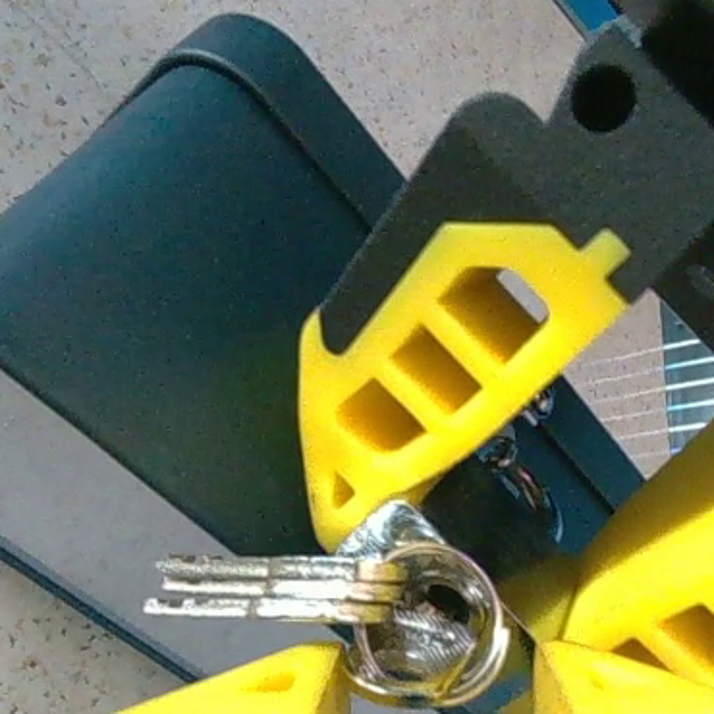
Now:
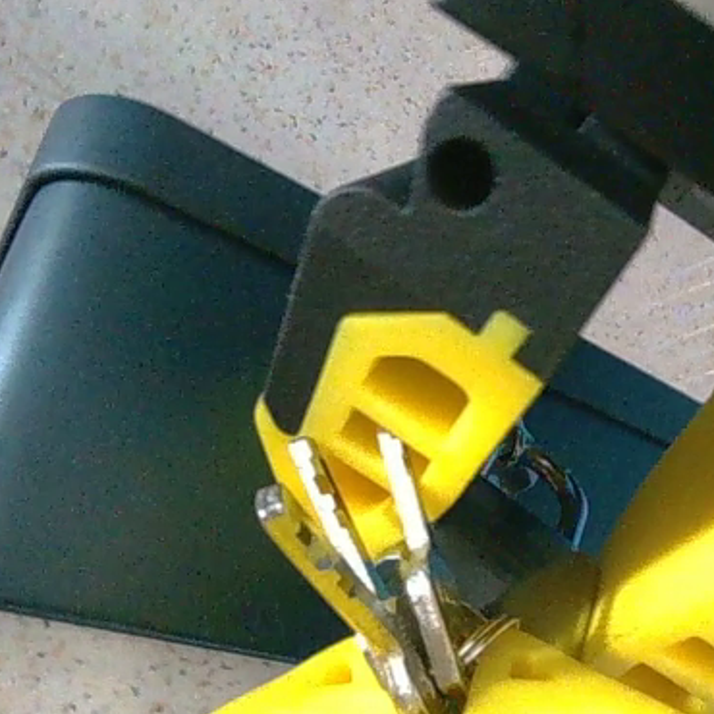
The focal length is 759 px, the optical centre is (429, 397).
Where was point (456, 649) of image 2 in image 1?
moved
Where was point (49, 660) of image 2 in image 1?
out of view
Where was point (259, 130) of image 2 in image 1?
hidden
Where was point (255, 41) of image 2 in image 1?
hidden
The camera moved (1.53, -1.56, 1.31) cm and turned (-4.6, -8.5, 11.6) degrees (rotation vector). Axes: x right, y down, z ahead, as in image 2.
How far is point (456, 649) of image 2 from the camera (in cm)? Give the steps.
Same point in image 1: it moved, so can't triangulate
Estimated depth ≈ 8.2 cm
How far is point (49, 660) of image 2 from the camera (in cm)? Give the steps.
Same point in image 1: out of view, so can't triangulate
Estimated depth ≈ 21.0 cm
